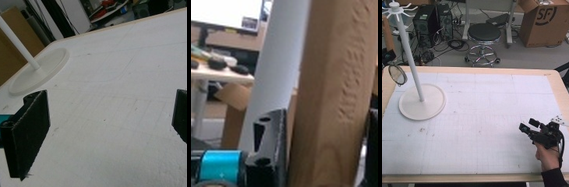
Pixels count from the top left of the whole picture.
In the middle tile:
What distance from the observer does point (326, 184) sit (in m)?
0.093

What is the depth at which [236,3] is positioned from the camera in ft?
6.794

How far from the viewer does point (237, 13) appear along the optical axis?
209.4cm

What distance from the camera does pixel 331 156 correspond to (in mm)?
94

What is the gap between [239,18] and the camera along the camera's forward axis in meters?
2.110

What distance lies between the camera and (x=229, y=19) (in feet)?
6.826

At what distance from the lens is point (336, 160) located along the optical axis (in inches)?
3.71

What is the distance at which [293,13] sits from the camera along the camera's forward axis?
320 mm
